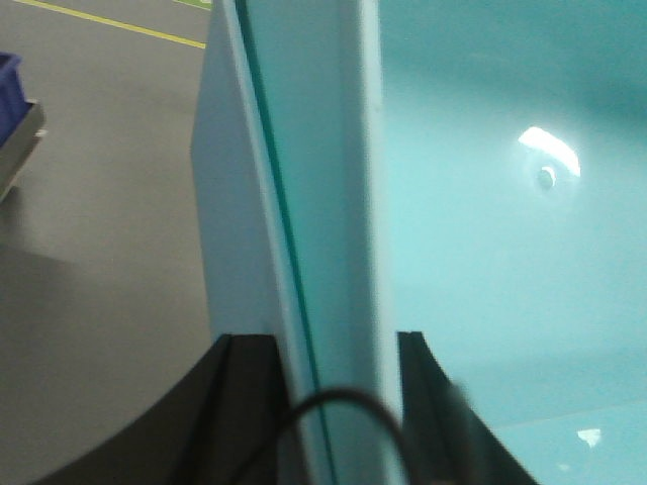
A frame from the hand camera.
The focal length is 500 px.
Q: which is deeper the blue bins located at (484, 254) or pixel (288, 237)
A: The blue bins located at (484, 254).
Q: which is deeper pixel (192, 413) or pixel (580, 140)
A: Pixel (580, 140).
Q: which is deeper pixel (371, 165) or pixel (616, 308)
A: Pixel (616, 308).
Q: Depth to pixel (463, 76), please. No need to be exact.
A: 9 in.
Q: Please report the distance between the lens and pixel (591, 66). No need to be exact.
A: 10 in.
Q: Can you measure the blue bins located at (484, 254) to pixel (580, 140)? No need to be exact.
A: 3 in.
